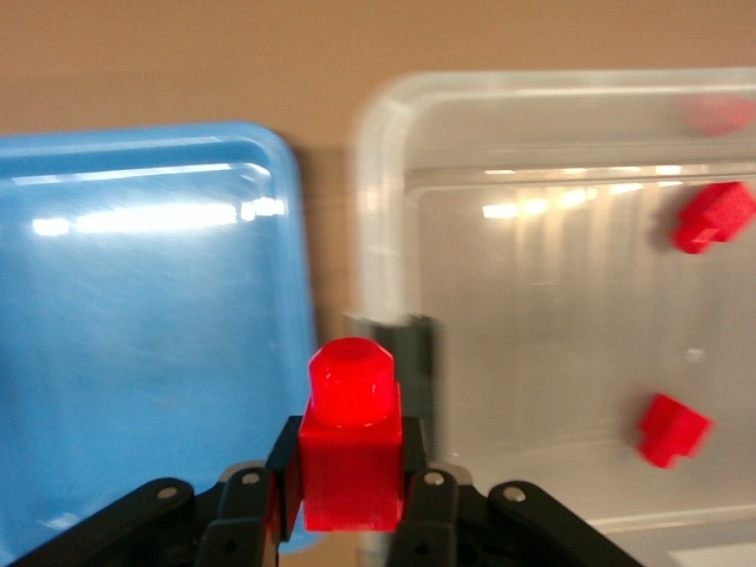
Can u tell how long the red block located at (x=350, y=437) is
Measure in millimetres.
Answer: Approximately 60 mm.
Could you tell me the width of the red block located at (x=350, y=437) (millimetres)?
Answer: Approximately 32 mm.
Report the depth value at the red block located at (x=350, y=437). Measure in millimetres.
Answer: Approximately 137 mm.
